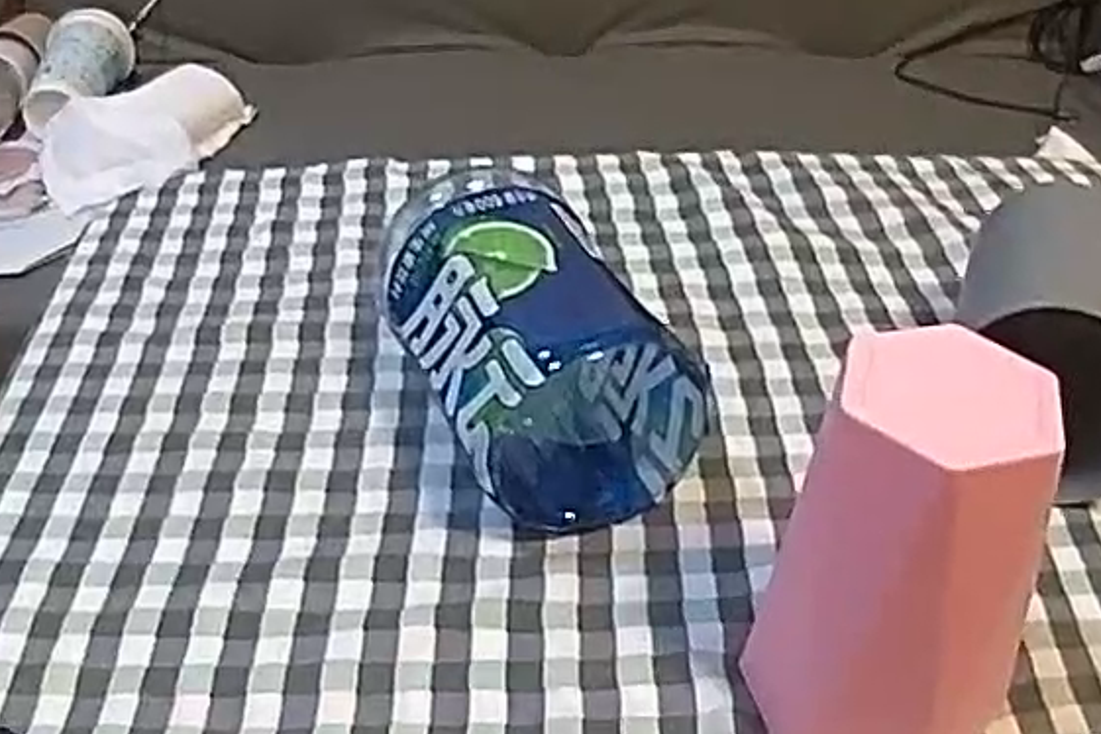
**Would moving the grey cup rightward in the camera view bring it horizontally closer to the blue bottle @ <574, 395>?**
No

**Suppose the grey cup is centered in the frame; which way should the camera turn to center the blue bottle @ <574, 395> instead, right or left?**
Left

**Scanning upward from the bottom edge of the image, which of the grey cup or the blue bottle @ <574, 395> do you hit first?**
The blue bottle

